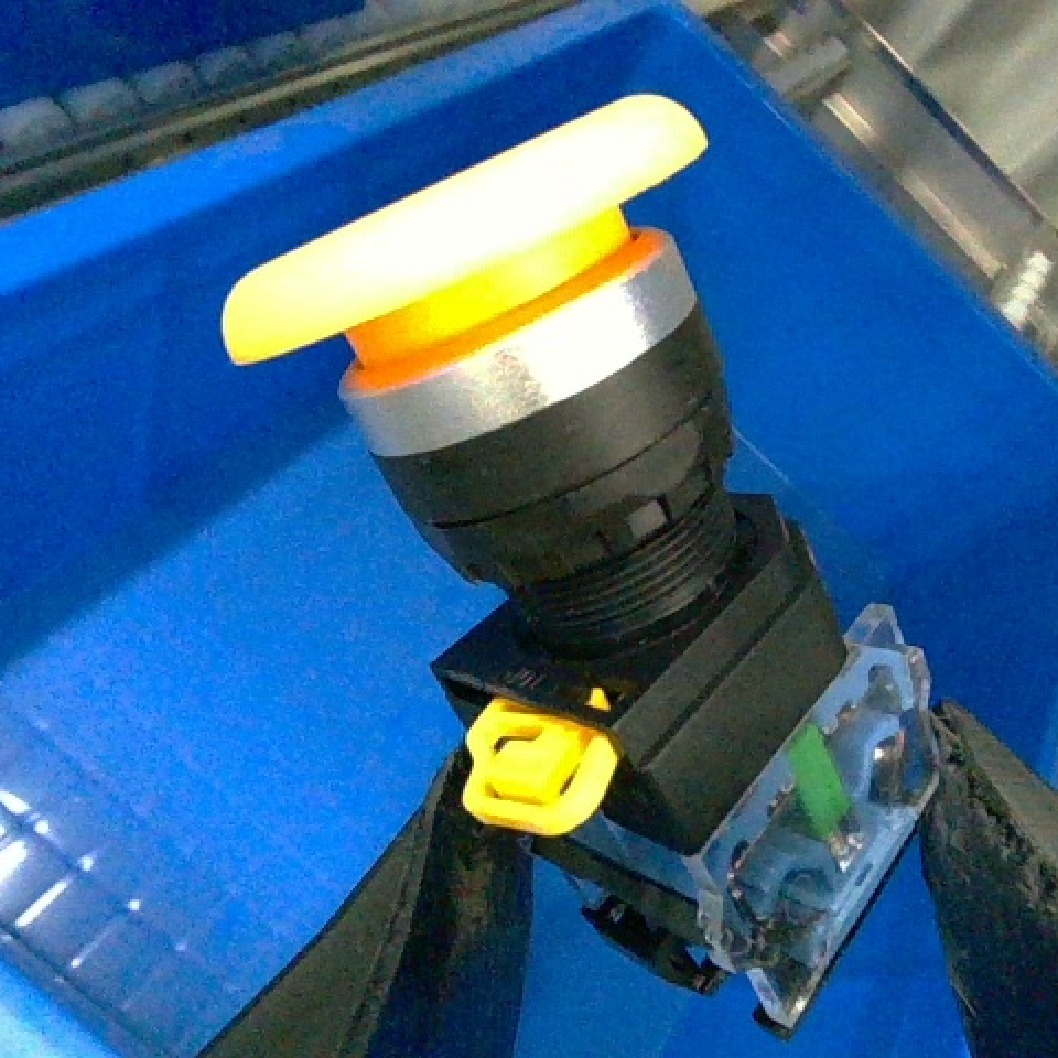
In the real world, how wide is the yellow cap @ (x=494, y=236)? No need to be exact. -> 0.01 m
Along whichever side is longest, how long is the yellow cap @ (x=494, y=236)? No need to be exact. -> 0.04 m
